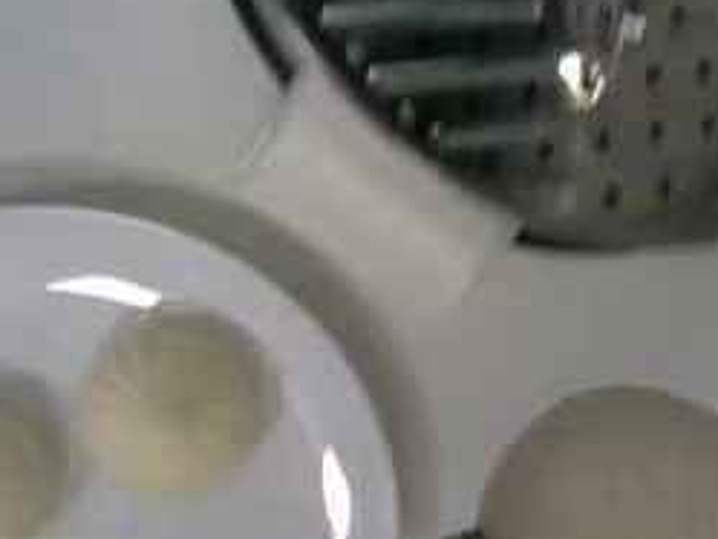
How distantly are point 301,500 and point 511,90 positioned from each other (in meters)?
0.25

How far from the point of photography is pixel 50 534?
0.50 m

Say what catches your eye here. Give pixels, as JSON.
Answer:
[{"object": "held baozi", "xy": [627, 514]}]

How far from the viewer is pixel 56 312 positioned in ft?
1.62

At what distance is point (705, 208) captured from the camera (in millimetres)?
388

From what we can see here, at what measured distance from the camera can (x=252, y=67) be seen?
1.695 ft

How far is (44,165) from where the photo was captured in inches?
19.87

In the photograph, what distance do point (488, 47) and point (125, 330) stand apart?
0.23 meters

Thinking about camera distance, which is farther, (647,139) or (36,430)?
(36,430)

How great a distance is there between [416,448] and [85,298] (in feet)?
0.60

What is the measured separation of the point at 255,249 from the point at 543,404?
182 mm

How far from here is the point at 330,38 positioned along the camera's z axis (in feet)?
1.24

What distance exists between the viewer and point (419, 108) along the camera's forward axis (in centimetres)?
38.9

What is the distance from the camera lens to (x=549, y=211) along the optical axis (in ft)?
1.28

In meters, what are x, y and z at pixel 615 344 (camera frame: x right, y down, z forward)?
(0.152, 0.044, 0.546)

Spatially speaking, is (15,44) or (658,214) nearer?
(658,214)

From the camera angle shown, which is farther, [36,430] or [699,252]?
[699,252]

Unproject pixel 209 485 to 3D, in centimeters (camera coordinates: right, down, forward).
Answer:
(-7.4, 11.2, 51.0)
